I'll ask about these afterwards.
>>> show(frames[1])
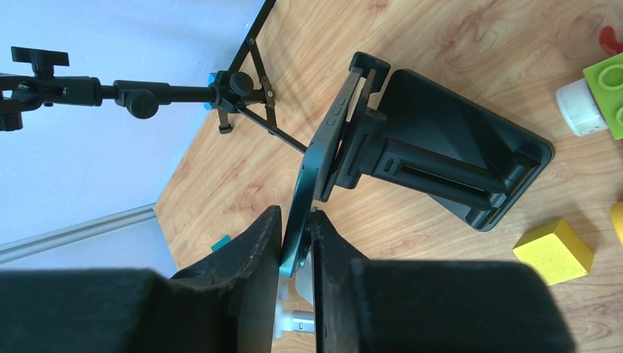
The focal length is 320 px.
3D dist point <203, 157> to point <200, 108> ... 8.6 centimetres
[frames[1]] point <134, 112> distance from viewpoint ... 22.9 centimetres
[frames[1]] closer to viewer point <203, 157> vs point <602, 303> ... point <602, 303>
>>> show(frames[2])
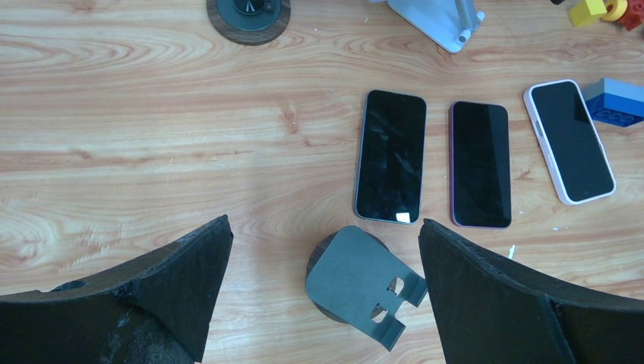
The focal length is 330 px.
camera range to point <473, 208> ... 36.4 centimetres
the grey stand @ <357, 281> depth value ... 26.8 centimetres
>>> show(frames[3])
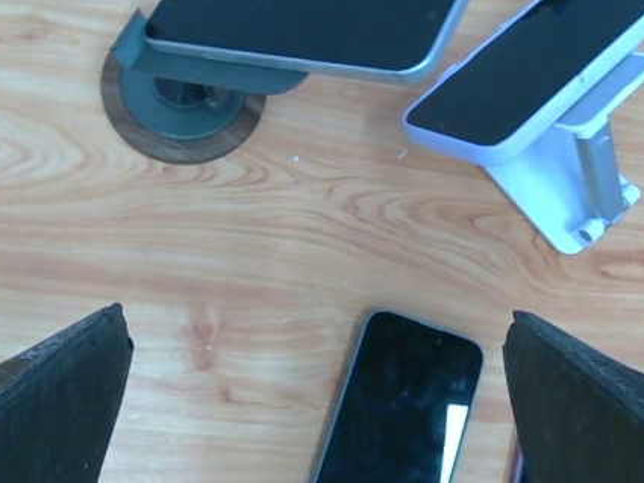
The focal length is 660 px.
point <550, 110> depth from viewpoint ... 31.1 centimetres
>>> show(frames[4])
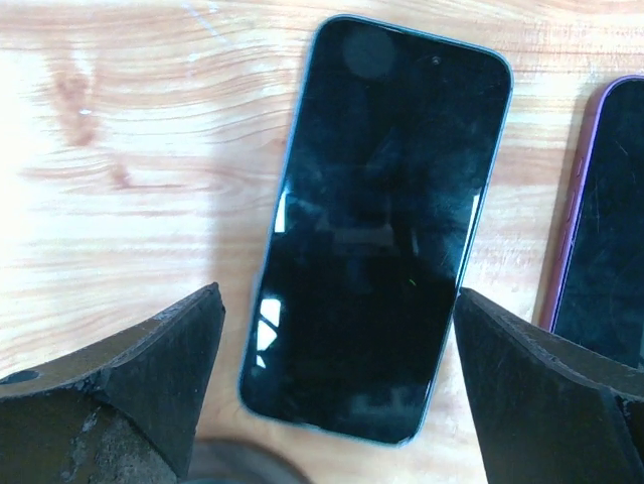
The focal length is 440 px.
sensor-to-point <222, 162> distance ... 16.1 centimetres
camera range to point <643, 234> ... 15.1 centimetres
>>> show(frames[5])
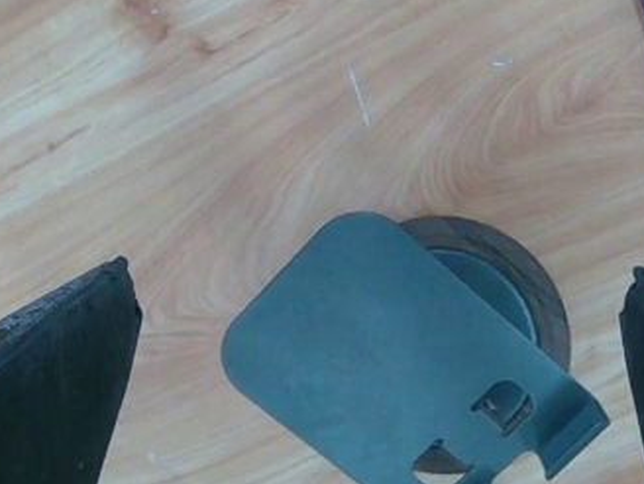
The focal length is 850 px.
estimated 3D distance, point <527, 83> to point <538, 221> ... 5.1 centimetres
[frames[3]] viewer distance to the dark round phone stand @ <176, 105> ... 36.7 centimetres
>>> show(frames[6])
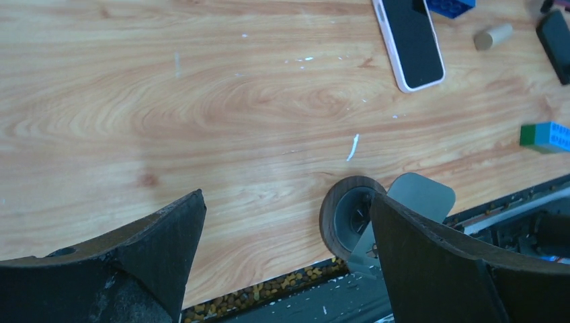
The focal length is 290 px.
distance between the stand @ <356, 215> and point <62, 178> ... 26.2 centimetres
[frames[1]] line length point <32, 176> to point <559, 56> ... 57.6 centimetres
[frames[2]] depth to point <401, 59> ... 39.3 centimetres
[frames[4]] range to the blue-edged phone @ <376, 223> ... 15.4 centimetres
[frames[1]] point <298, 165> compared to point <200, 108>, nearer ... point <298, 165>
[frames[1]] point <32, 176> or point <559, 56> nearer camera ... point <559, 56>
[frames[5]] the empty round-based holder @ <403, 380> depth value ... 25.0 centimetres
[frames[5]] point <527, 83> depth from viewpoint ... 30.5 centimetres
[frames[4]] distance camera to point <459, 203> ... 15.2 centimetres
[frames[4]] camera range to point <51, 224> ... 16.4 centimetres
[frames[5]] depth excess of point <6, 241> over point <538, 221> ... 5.5 centimetres
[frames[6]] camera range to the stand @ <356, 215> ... 30.4 centimetres
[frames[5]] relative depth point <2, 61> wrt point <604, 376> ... 5.7 centimetres
